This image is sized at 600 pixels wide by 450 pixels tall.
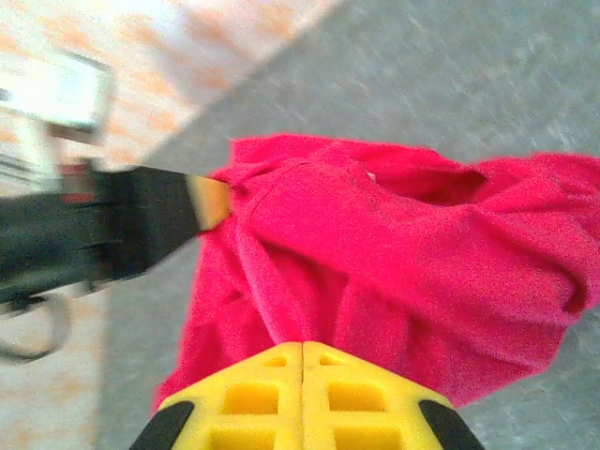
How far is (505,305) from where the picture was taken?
0.180 metres

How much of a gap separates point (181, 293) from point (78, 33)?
389 mm

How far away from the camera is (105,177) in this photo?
198mm

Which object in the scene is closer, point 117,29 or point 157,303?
point 117,29

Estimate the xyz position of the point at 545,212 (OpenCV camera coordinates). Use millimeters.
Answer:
(147, -6, 221)

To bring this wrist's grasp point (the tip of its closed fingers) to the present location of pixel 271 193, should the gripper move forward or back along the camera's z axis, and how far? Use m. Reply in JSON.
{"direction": "forward", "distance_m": 0.115}

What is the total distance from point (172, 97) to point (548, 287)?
602mm

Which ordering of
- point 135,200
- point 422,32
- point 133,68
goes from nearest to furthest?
1. point 135,200
2. point 422,32
3. point 133,68

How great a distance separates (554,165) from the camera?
25.9cm

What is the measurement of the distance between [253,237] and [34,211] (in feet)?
0.359

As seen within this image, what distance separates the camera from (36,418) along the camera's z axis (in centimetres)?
61.7

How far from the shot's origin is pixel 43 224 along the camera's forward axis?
0.178 metres

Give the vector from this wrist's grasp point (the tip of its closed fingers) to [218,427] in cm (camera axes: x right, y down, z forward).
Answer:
(-1.4, -0.2, -3.5)

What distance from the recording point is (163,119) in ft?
2.157

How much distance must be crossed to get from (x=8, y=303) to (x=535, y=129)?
0.376 meters

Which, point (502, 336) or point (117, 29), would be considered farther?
point (117, 29)

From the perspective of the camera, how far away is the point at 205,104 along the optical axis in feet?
2.090

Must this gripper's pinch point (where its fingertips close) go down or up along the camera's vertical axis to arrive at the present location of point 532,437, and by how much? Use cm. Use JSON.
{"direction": "down", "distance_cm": 11.2}

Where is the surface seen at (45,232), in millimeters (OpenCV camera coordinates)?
(-127, 5, 178)

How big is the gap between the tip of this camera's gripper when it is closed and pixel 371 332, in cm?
9.8

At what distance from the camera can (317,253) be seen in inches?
7.77

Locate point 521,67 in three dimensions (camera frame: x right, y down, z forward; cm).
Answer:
(18.8, -13.4, 31.4)

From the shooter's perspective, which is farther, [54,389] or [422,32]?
[54,389]

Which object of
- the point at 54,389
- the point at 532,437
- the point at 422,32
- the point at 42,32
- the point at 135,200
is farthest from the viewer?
the point at 54,389

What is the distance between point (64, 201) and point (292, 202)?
0.378ft

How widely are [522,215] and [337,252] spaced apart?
4.63 inches

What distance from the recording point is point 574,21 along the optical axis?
0.297 metres
